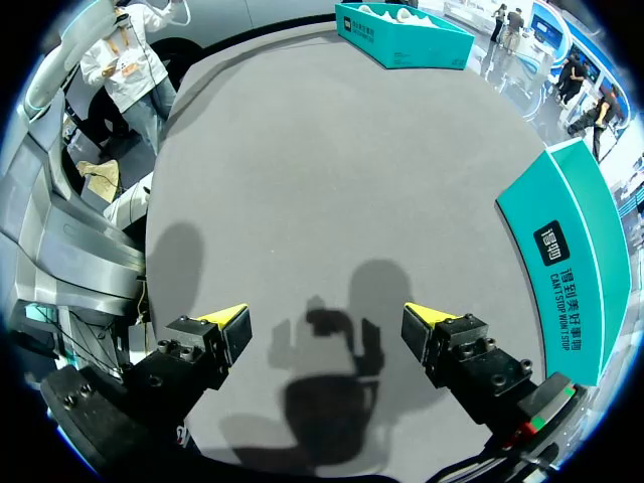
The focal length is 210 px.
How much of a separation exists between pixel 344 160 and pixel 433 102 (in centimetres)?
26.8

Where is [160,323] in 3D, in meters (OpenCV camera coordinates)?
(-0.272, 0.150, 0.246)

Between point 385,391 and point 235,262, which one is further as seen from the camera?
point 235,262

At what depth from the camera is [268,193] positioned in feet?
1.003

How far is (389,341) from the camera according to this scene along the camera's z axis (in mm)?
222

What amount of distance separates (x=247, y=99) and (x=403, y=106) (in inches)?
13.74

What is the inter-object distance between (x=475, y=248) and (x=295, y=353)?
0.280 metres

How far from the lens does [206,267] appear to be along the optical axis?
27.4 centimetres

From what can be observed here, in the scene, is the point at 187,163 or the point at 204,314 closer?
the point at 204,314

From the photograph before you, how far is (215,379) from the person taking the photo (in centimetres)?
6.4

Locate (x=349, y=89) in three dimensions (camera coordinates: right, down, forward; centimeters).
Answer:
(4.9, -30.8, 38.4)

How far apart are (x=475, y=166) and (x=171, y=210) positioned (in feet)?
1.807

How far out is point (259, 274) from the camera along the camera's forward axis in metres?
0.265

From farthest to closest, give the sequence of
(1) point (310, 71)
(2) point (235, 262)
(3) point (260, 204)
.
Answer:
(1) point (310, 71) > (3) point (260, 204) > (2) point (235, 262)

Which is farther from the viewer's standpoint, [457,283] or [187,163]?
[187,163]

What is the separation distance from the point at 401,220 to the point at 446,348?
0.742ft

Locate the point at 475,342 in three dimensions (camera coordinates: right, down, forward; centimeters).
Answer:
(5.9, 4.4, 6.0)

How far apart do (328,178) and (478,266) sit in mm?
252

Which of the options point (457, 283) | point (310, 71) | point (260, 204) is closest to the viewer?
point (457, 283)

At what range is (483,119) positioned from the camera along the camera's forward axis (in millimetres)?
336

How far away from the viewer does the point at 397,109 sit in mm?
351

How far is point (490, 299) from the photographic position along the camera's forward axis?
22.2 centimetres

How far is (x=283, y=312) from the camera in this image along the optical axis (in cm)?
24.6
